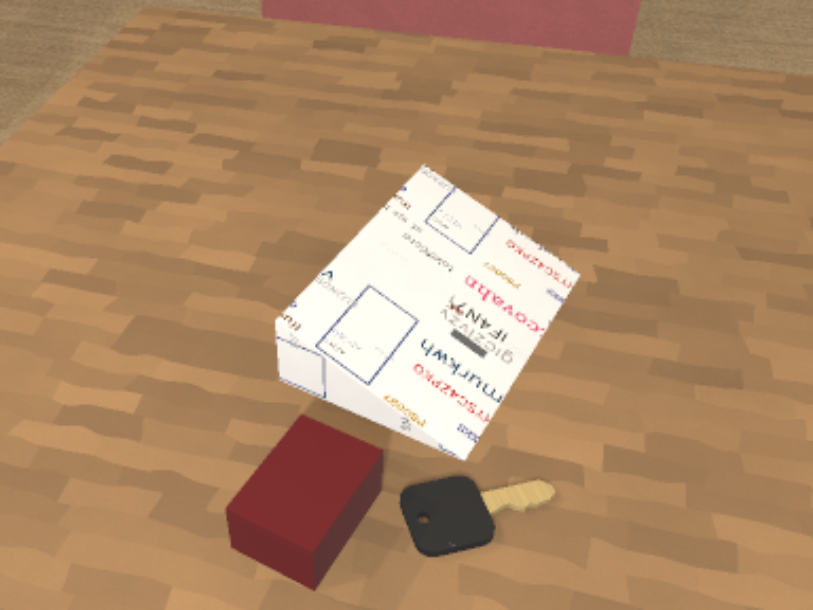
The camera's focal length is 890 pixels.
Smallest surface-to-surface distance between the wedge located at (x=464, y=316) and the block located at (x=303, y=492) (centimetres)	2.3
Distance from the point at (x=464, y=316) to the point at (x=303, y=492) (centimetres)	10.1
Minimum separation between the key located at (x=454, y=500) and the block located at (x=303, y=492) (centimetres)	0.7
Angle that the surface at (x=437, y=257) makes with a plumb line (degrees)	68
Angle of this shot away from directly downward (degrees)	49
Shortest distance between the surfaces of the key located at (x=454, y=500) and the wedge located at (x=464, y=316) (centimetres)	0.8
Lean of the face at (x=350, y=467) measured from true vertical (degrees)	90
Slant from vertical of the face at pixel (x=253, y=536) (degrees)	0
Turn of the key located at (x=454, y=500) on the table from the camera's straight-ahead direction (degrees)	70
